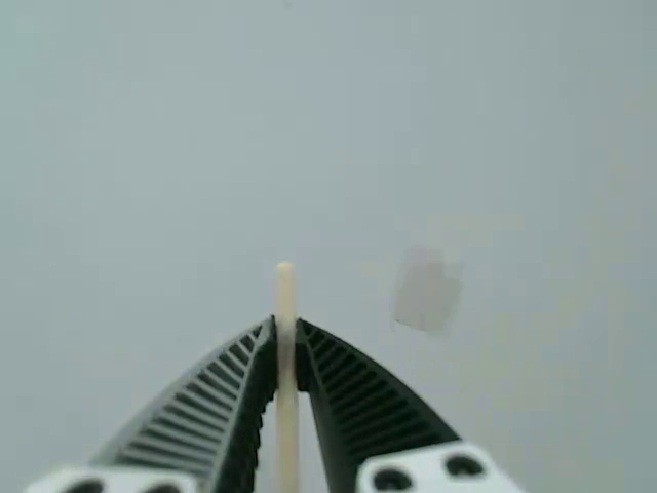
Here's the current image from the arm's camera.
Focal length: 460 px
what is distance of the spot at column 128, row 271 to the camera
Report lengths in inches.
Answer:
The depth is 14.5 inches.
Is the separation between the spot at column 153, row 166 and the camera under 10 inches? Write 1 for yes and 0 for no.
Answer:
0
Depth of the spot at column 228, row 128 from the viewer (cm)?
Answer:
Estimated at 38.8 centimetres.
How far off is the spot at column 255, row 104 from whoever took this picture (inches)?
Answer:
Around 15.5 inches.
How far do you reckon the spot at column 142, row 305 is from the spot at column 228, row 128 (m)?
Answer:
approx 0.160 metres
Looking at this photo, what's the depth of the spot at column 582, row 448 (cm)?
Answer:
The camera is 45.3 centimetres from the spot at column 582, row 448.
